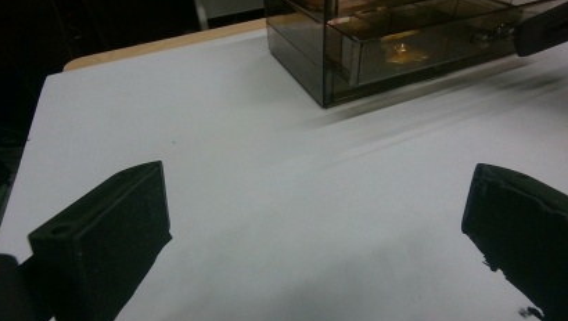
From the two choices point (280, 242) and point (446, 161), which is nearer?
point (280, 242)

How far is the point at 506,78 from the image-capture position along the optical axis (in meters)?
0.269

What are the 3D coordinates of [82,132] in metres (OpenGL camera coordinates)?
(-0.169, 0.024, -0.253)

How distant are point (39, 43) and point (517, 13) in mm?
1314

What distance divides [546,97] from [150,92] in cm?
35.1

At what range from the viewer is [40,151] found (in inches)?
9.40

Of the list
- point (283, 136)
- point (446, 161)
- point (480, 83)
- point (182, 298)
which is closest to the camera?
point (182, 298)

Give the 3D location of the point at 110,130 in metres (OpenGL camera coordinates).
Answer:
(-0.146, 0.025, -0.252)

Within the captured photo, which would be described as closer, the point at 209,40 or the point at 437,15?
the point at 437,15

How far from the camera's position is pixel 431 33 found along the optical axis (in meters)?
0.214

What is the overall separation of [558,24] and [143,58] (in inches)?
15.07

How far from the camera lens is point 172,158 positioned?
0.723 ft

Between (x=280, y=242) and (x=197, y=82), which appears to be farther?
(x=197, y=82)

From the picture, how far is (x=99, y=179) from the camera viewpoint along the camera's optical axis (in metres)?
0.210

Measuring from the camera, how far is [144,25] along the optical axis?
1.463 m

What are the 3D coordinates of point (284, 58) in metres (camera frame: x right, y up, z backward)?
(0.001, 0.101, -0.299)

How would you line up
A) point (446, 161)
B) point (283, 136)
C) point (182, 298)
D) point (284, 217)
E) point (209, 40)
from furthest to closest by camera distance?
point (209, 40)
point (283, 136)
point (446, 161)
point (284, 217)
point (182, 298)

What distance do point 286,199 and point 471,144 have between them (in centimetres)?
13.7

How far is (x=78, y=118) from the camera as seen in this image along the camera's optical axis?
0.270 metres

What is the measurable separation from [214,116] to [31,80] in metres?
1.175

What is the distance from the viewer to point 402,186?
0.611 ft

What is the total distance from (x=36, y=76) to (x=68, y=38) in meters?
0.180

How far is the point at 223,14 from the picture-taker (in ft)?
5.548
